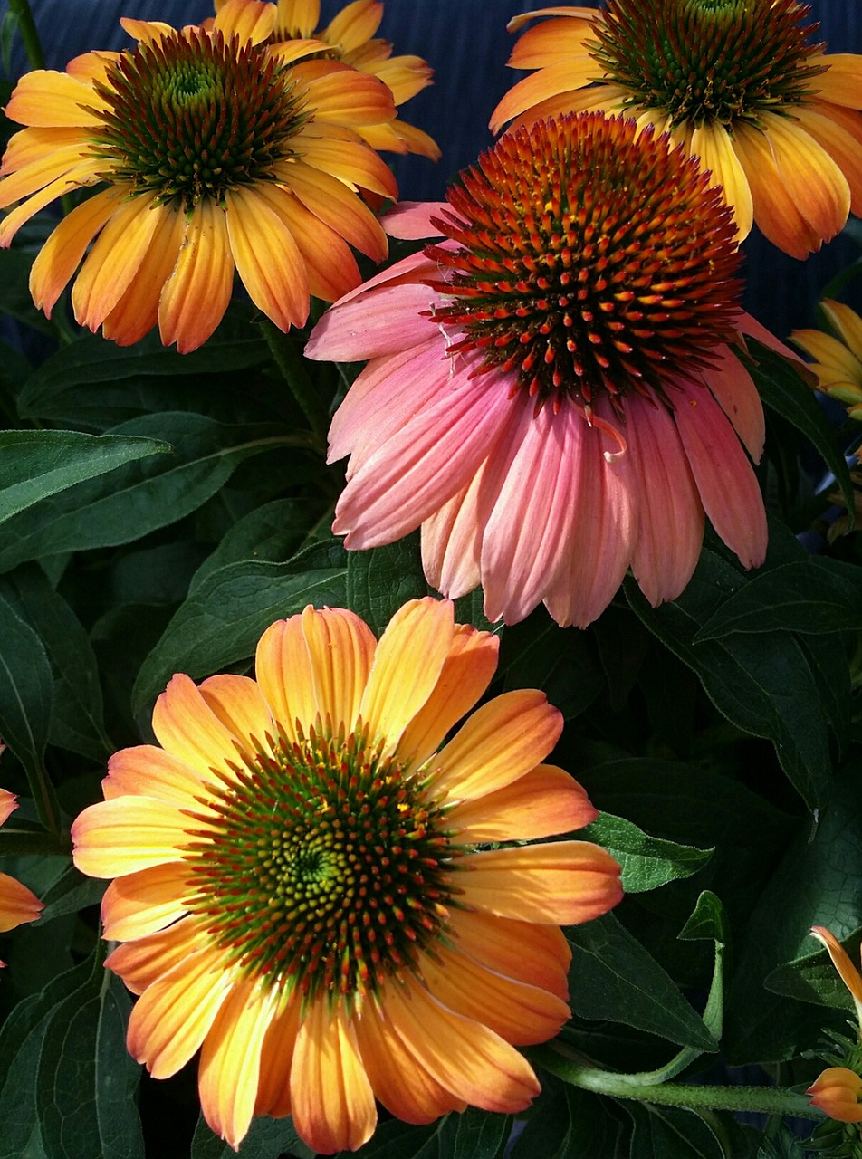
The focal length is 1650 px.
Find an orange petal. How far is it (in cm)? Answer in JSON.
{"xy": [234, 1060], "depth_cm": 23.7}
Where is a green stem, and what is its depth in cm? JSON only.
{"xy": [675, 1088], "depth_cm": 25.4}
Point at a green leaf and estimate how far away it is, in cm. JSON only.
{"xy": [749, 675], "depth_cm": 28.0}
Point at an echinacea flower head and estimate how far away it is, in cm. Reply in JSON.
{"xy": [347, 876], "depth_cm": 24.5}
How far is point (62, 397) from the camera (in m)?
0.351
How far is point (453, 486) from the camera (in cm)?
25.2
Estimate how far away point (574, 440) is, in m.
0.253
